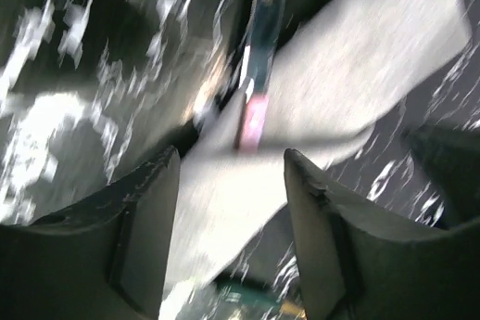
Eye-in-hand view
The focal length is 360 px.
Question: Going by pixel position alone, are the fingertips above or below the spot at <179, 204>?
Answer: above

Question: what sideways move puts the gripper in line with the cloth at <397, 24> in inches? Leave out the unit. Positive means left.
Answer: -3.8

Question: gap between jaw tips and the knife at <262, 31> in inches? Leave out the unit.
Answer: 2.9

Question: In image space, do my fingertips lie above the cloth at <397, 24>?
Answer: no

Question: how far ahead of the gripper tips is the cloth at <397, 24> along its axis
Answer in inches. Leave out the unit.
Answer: 3.8

